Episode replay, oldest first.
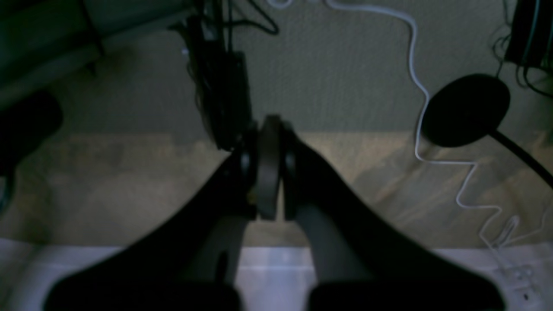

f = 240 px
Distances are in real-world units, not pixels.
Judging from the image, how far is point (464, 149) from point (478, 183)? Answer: ~4.9 in
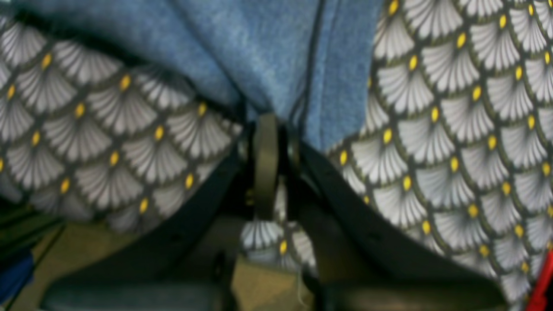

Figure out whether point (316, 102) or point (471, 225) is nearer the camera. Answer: Point (316, 102) is closer.
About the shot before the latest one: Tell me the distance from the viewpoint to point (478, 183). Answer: Roughly 22.0 in from the viewpoint.
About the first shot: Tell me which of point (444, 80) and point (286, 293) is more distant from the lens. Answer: Point (286, 293) is farther.
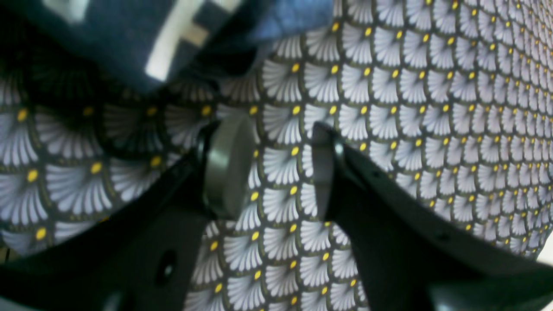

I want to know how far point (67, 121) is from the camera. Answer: I'd estimate 4.5 in.
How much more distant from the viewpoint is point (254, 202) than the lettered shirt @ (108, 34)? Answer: It's 3.2 in farther away.
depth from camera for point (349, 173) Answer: It's 3.2 in away.
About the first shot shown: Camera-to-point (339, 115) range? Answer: Roughly 17.5 in.
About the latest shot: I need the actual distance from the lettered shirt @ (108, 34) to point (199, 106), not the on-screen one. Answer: My estimate is 2.5 in.
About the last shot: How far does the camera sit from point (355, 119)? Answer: I'd estimate 6.8 in.
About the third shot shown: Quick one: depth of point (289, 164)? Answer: 6.3 in, roughly.
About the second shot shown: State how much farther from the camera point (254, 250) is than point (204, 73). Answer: It's 0.9 in deeper.
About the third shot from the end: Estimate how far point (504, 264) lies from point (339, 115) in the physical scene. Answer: My estimate is 27.5 in.
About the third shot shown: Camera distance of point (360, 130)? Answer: Its depth is about 6.9 in.
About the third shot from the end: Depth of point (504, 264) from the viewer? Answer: 26.3 in, roughly.
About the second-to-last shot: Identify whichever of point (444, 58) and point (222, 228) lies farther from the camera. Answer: My answer is point (444, 58).
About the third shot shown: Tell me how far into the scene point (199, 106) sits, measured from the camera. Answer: It's roughly 5.3 in from the lens.
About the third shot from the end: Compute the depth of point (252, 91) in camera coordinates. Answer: Estimated at 16.2 in.
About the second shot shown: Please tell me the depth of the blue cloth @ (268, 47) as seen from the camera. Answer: The depth is 4.2 in.
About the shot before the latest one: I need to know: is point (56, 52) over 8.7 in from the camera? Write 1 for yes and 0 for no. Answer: 0
